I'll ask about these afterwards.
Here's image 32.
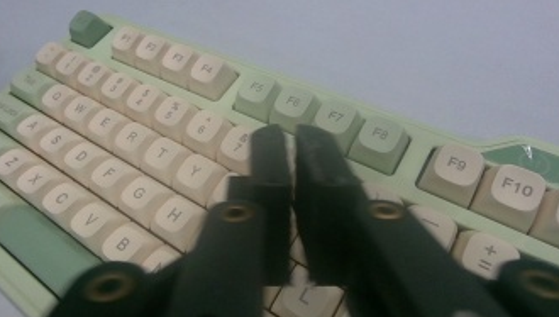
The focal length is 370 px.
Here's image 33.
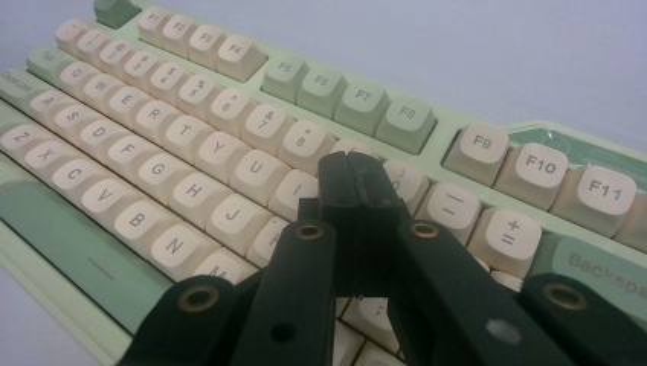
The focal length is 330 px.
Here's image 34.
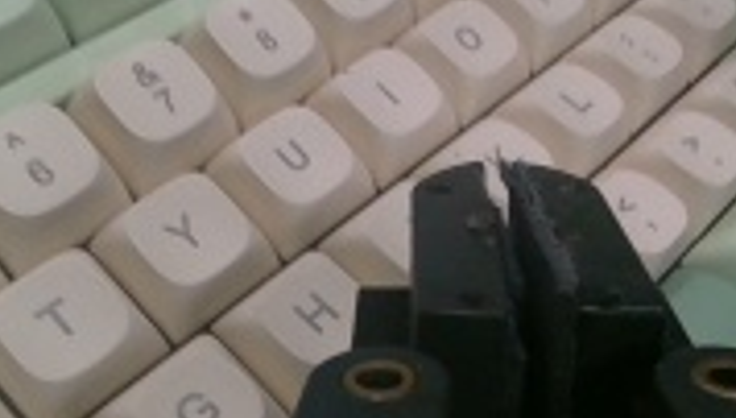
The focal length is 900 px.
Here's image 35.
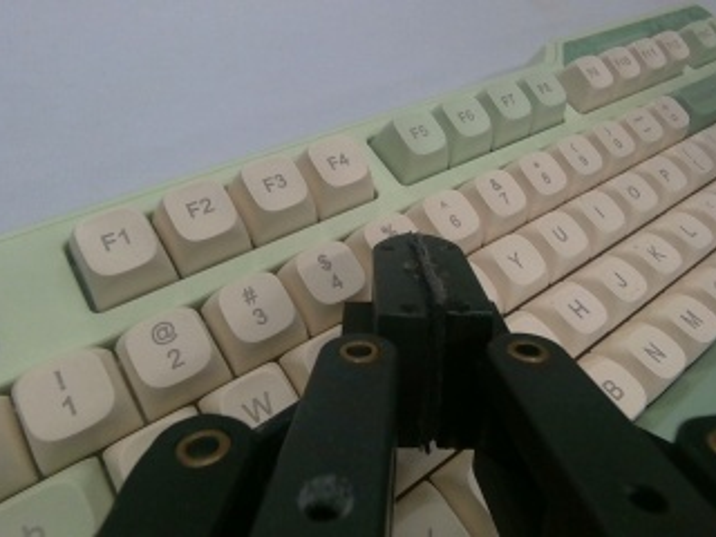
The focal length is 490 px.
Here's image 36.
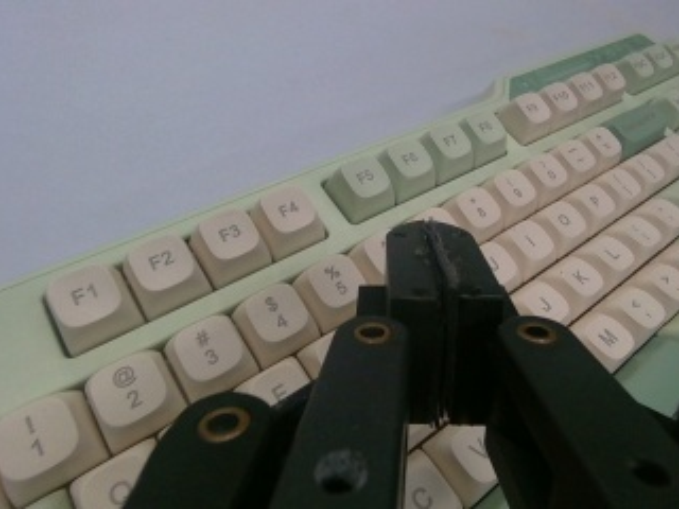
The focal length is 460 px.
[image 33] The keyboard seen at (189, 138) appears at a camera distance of 13.2 centimeters.
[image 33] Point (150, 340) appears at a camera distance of 4.8 centimeters.
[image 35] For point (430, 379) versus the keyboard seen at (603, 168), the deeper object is the keyboard seen at (603, 168).
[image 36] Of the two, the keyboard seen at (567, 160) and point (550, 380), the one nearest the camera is point (550, 380).
